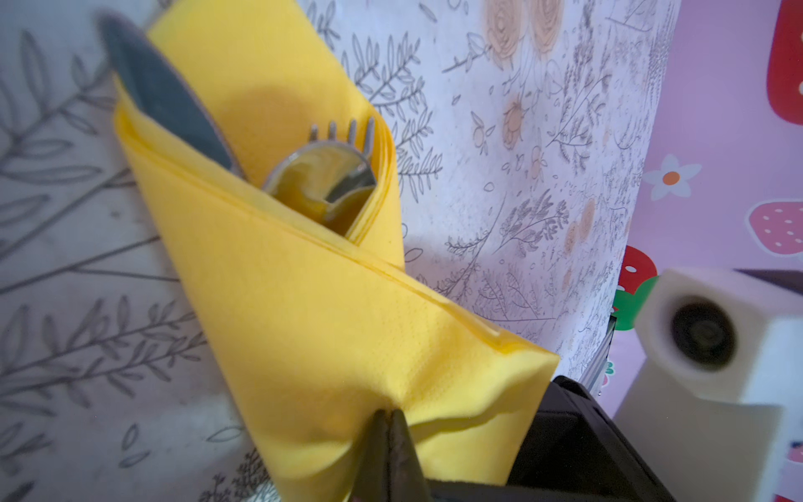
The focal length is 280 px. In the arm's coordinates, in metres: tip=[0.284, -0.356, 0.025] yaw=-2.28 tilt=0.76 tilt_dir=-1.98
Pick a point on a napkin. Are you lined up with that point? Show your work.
Napkin: at (302, 370)
Where the gripper would land if lowered straight down: (360, 401)
Offset right in the picture ≈ -0.026 m
Offset up in the picture ≈ 0.032 m
Picture right, in the arm's axes = (cos(yaw), sin(yaw)) = (cos(-2.28), sin(-2.28)) = (-0.651, -0.759)
Picture up, in the arm's axes = (-sin(yaw), cos(yaw)) = (0.759, -0.651)
Move = offset right × picture right + offset up × picture up = -0.026 × (-0.651, -0.759) + 0.032 × (0.759, -0.651) = (0.041, -0.001) m
Target = tip + move = (0.284, -0.356) + (0.041, -0.001) = (0.325, -0.357) m
Length of the move = √(0.041² + (-0.001)²) = 0.041 m
Lined up (within 0.02 m)? 0.041 ≥ 0.02, so no
